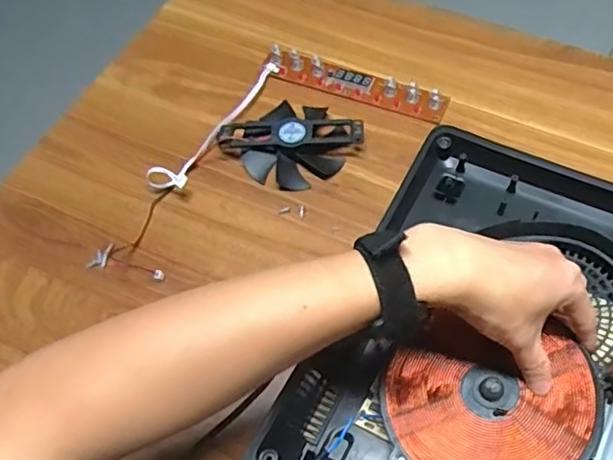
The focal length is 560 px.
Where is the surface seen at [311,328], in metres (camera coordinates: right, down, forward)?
(0.003, 0.055, 0.310)

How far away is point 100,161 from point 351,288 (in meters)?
0.400

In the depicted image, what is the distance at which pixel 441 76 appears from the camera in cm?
62.3

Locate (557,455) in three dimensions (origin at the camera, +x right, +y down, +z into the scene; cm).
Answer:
(17.1, 15.5, 34.7)

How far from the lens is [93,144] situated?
24.78 inches

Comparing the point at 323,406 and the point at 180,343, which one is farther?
the point at 323,406

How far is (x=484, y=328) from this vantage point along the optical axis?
1.108 ft

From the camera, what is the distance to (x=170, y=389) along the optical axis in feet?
0.965

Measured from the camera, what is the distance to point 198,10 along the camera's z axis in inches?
28.21

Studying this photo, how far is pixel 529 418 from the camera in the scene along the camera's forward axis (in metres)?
0.365

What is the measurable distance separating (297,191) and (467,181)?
0.164 metres

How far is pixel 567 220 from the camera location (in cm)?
46.8

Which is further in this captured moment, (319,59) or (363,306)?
(319,59)

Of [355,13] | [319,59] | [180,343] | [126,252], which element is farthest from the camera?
[355,13]

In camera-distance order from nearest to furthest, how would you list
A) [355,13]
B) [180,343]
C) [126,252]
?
[180,343], [126,252], [355,13]

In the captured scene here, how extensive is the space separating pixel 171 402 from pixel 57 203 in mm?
367

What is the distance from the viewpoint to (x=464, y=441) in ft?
1.200

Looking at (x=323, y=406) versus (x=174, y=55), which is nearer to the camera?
(x=323, y=406)

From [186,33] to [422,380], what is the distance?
1.624ft

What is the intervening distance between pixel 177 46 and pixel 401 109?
10.47 inches

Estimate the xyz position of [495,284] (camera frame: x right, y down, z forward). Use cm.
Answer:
(11.3, 3.2, 32.2)

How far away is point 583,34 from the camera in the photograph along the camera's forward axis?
1.926 metres

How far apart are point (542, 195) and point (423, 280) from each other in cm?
24.4
